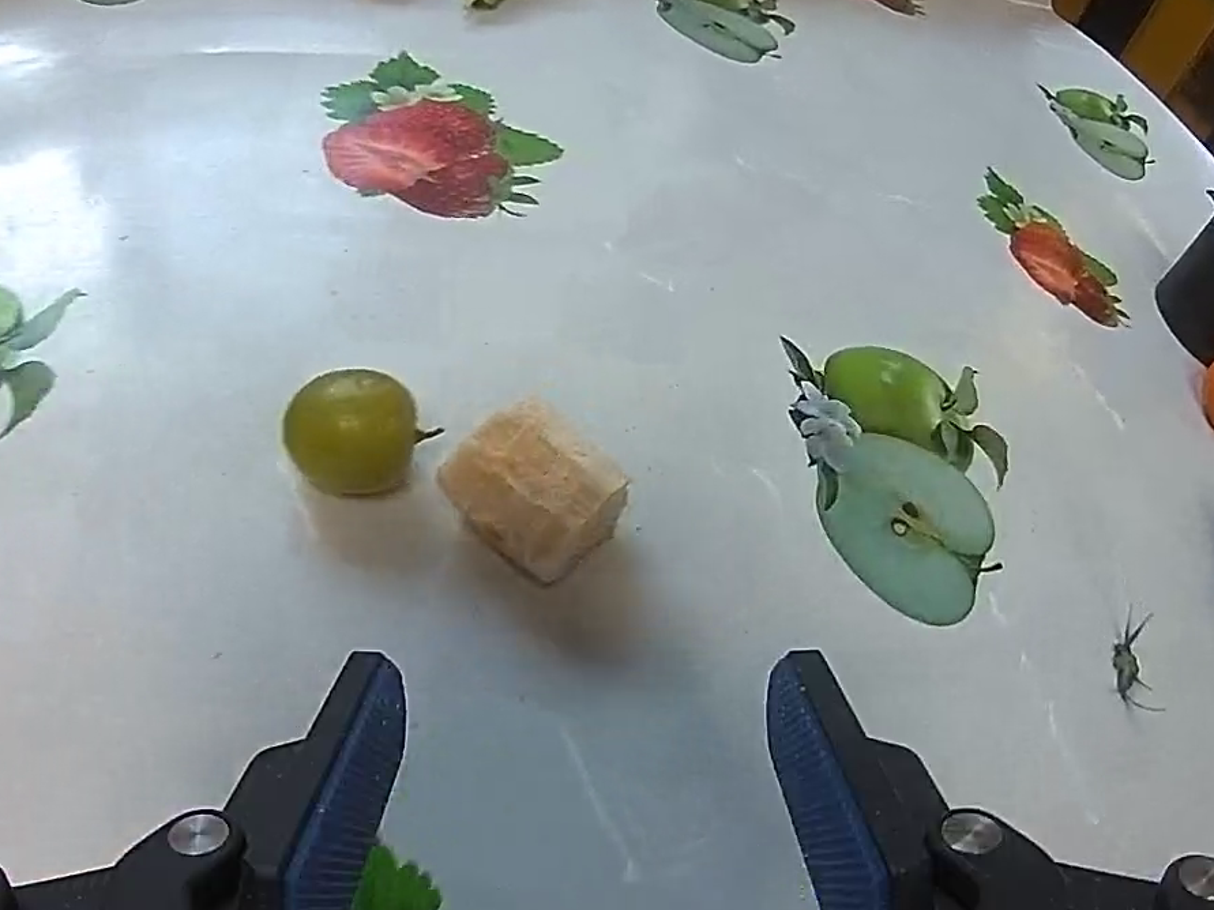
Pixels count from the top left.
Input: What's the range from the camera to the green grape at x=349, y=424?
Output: It's about 0.160 meters away.
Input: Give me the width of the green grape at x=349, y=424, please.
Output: I'd say 0.028 meters.
